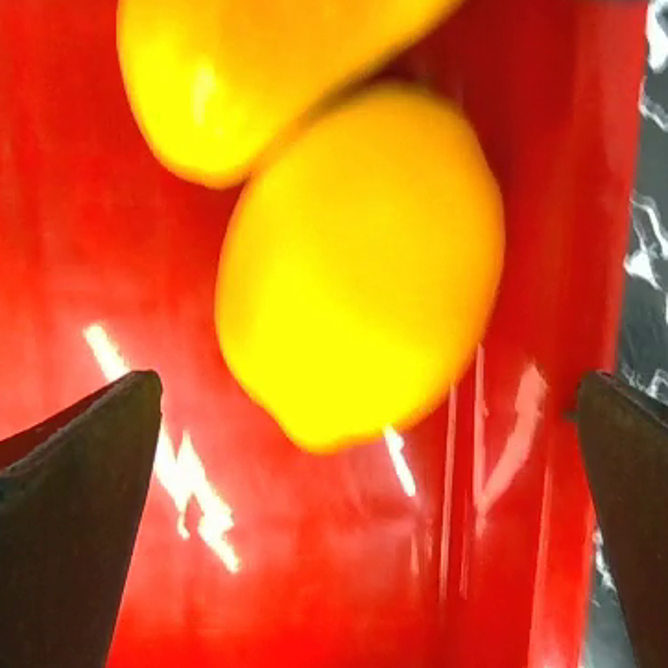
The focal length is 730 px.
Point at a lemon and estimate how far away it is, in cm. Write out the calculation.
Position in the image: (360, 257)
Edge pixels: (244, 387), (483, 156)
Span in pixels = √((483 − 244)² + (387 − 156)²) = 332 px
Real span ≈ 7.9 cm
Depth = focal length × real span / span in pixels = 730 × 7.9 / 332 = 17.4 cm
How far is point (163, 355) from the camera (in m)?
0.221
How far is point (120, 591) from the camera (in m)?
0.127
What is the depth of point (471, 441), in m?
0.229
